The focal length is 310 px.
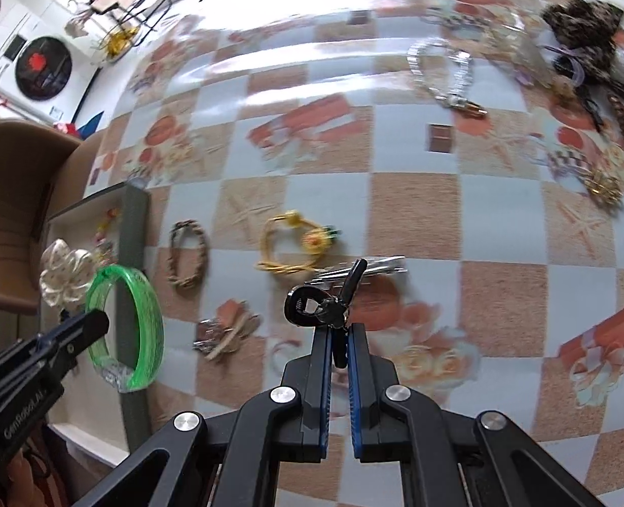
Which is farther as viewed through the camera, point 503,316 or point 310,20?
point 310,20

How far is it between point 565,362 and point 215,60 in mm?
446

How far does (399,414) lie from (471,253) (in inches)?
5.88

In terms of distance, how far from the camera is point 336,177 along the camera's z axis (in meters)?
0.226

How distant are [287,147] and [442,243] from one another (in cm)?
14.4

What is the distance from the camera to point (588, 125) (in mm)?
165

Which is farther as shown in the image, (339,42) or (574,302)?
(339,42)

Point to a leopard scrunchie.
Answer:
(583, 31)

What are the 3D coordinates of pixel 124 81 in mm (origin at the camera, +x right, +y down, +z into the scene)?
(-1154, -1026, 1425)

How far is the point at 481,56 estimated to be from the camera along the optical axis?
20.7 centimetres

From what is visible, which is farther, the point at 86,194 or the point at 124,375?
the point at 86,194

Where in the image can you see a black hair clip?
[327,302]

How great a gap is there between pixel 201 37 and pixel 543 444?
55.7cm

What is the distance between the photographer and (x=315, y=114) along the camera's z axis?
0.803 ft

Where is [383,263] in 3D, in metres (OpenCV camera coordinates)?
(0.047, 0.007, 0.201)

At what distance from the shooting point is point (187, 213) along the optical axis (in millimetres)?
267

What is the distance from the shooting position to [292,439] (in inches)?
2.48

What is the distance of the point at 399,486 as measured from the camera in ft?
0.540

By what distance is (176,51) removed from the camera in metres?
0.343
